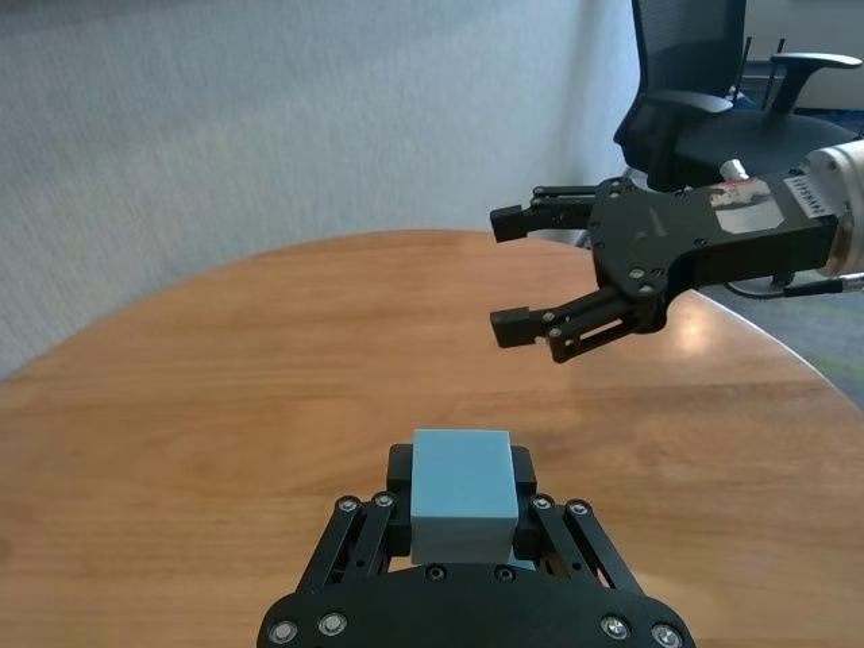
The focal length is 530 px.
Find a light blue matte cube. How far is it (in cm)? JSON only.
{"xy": [463, 485], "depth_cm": 14.8}
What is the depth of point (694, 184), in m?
1.450
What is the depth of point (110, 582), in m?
0.263
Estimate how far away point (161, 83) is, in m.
0.446
